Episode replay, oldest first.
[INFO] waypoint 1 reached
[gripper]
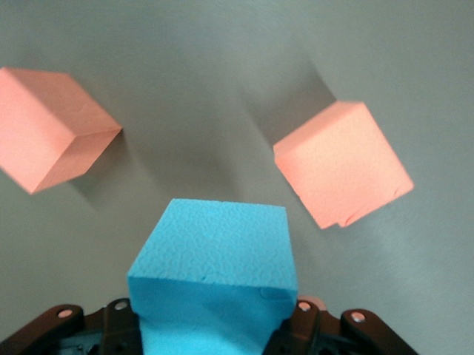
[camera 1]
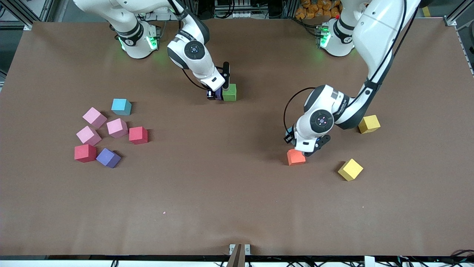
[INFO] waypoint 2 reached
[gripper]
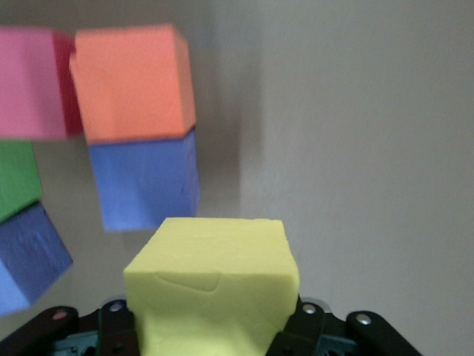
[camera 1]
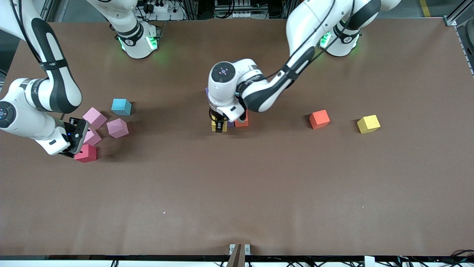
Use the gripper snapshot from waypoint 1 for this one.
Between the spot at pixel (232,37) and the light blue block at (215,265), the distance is 17.7 cm.
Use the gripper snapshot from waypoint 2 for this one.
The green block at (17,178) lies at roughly 21.1 cm from the camera.
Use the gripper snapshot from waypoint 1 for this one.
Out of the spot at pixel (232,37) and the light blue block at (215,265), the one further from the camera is the spot at pixel (232,37).
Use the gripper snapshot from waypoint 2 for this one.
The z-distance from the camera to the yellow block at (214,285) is 10.3 cm.
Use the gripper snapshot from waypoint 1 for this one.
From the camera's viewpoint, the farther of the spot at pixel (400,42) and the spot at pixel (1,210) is the spot at pixel (1,210).
